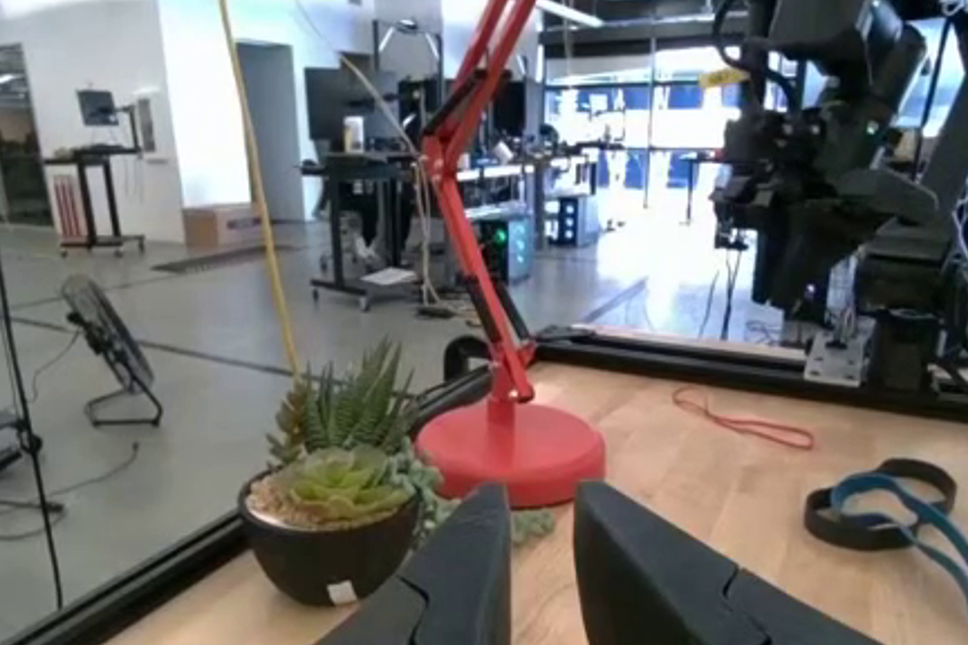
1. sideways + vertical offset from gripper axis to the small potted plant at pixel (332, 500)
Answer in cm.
8.1 cm to the left, 13.0 cm down
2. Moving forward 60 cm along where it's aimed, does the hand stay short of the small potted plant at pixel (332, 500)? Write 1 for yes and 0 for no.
0
